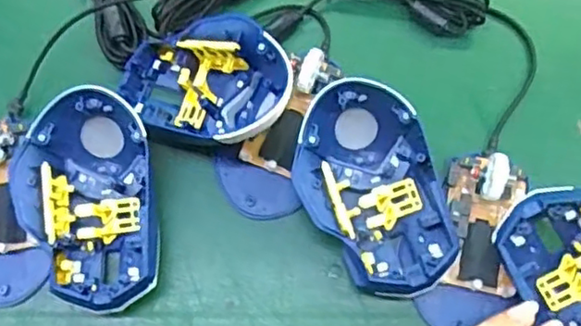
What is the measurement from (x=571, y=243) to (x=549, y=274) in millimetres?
21

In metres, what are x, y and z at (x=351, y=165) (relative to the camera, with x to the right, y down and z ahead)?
(0.036, 0.001, 0.382)

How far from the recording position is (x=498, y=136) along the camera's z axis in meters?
0.394

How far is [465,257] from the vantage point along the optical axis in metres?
0.367

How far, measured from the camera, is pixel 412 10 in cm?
41.4

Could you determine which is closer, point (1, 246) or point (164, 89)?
point (1, 246)

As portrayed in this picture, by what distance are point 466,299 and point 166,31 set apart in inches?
9.48

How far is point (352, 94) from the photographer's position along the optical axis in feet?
1.212

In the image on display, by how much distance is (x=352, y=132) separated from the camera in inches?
15.27

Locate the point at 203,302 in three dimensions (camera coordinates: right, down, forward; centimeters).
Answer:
(-5.0, 8.1, 37.0)

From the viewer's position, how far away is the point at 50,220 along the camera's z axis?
0.349 meters

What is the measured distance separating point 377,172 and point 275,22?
117mm

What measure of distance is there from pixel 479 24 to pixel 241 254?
8.29 inches

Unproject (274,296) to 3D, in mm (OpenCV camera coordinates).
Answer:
(-9, 78, 372)

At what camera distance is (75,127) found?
1.220 feet

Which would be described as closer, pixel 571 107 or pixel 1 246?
pixel 1 246

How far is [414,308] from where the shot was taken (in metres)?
0.368

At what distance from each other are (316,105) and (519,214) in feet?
0.416

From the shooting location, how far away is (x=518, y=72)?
40.7 centimetres

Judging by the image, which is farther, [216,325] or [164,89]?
[164,89]

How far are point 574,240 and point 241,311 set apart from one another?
192 mm
